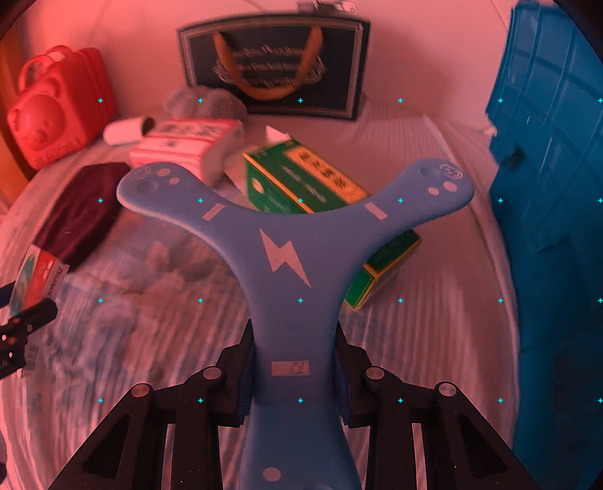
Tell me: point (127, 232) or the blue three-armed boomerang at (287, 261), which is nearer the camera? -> The blue three-armed boomerang at (287, 261).
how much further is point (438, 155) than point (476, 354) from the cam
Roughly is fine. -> Approx. 16 cm.
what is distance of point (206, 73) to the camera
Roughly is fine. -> Approx. 29 cm.
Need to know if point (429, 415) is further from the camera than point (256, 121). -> No.
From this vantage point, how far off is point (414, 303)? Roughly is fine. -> Approx. 18 cm.
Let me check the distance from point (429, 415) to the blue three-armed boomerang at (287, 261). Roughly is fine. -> Approx. 9 cm.
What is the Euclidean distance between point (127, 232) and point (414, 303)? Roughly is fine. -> Approx. 29 cm.
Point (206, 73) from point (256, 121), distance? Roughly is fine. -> Approx. 12 cm.
